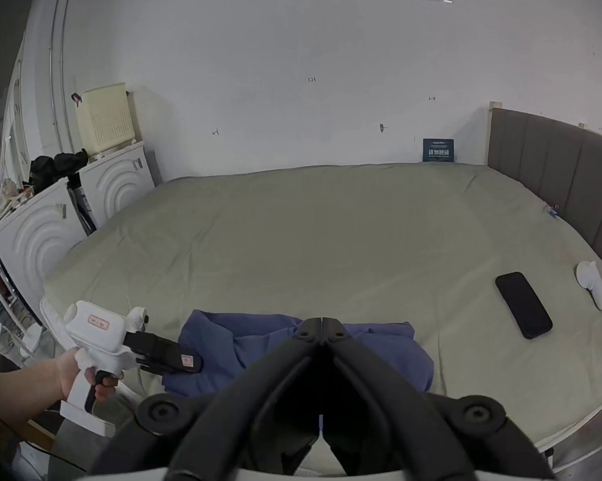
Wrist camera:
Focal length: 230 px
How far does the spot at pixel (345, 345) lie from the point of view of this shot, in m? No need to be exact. around 0.08 m
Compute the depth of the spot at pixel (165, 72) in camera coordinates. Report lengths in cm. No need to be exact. around 109 cm
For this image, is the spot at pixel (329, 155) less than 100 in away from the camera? yep
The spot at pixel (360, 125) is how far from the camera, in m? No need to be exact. around 1.06 m
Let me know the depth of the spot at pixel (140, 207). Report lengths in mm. around 1050 mm
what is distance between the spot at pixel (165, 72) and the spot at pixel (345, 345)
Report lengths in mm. around 1806 mm
